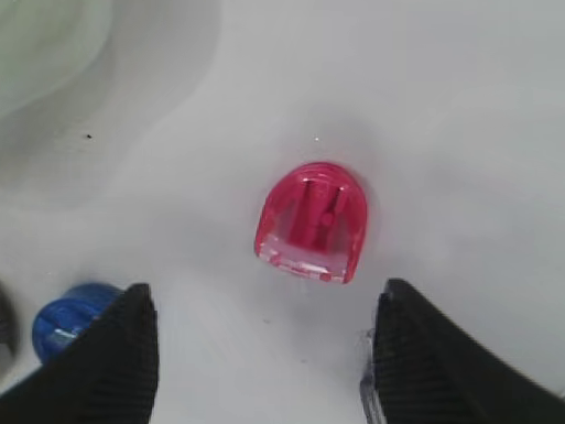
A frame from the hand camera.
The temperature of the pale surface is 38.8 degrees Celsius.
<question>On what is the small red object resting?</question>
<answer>The small red object is resting on a pale, plain surface.</answer>
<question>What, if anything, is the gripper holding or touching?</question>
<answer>The gripper does not appear to be holding anything.</answer>
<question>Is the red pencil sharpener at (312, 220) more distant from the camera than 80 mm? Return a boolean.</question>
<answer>True</answer>
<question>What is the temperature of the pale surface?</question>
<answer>38.8 degrees Celsius</answer>
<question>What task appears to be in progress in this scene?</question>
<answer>The gripper appears to be positioned over a small object on a pale surface, possibly in order to pick it up.</answer>
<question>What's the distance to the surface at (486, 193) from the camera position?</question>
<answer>189 mm</answer>
